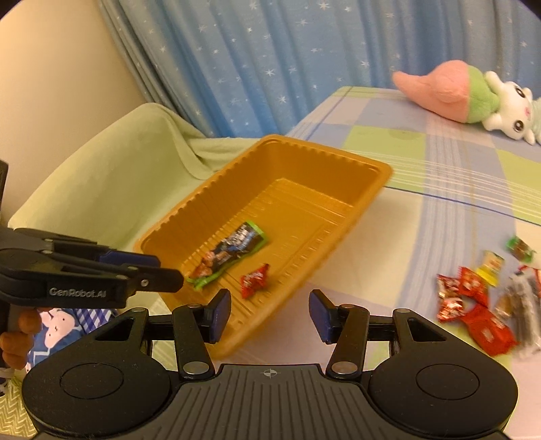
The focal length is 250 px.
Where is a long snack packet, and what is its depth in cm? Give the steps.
Position in the image: (230, 255)
Edge pixels: (192, 283), (260, 229)
Span in pixels = √((260 - 192)² + (283 - 229)²) = 87 px
Physical span ≈ 10.8 cm
Distance from the camera = focal length × physical span / span in pixels = 250 × 10.8 / 87 = 31.0 cm
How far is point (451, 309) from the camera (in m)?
0.185
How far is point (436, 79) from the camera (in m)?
0.337
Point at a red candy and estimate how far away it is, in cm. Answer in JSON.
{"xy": [254, 280], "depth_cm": 27.1}
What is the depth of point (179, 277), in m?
0.191
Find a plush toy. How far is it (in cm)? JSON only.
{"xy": [466, 98], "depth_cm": 30.4}
